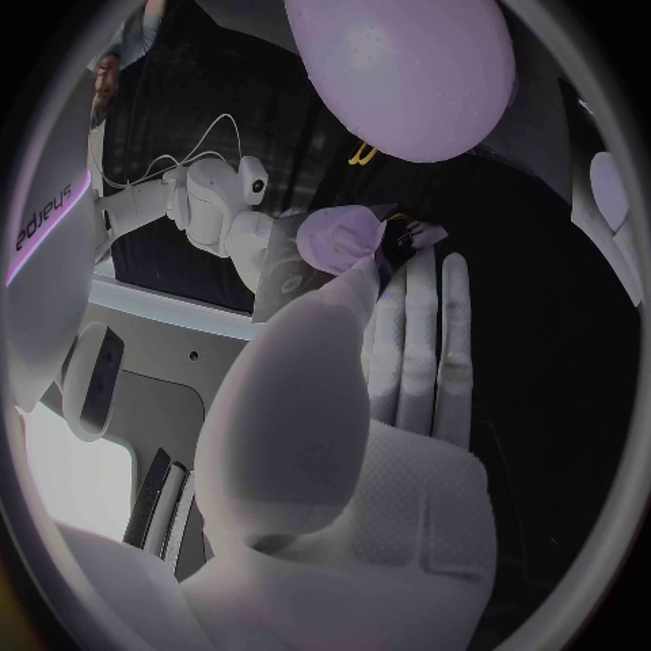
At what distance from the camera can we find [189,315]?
4.426ft

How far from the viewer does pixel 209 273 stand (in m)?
1.284

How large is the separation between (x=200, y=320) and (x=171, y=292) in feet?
1.098

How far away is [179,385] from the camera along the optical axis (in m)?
1.077

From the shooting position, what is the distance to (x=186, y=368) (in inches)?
45.87

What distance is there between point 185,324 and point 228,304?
429 mm

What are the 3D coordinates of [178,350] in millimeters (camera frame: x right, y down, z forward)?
(-1203, 152, 1182)

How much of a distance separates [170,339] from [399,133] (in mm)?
1742

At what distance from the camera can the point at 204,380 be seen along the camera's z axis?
1202 mm

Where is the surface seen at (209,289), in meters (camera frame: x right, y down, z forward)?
(-1.027, -0.261, 1.387)

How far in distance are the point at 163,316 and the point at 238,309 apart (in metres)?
0.698

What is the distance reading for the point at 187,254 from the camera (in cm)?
109.4

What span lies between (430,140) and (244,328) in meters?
1.663

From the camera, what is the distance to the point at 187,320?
132.3 centimetres

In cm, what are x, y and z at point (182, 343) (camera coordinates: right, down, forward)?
(-119.3, 11.0, 122.4)

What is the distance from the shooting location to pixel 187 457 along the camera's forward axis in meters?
0.900

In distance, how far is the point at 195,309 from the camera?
1403 millimetres

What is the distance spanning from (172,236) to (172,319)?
592 millimetres
